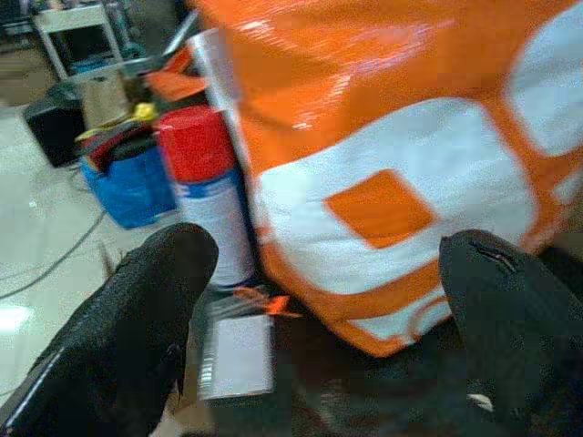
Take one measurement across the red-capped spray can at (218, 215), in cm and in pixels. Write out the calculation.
Actual span ≈ 18.0 cm
Endpoints: (184, 108), (240, 284)
Apparent span = sqrt((240 - 184)^2 + (284 - 108)^2) = 185 px
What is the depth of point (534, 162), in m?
0.258
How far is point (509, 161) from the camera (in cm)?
24.9
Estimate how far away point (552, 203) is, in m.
0.292
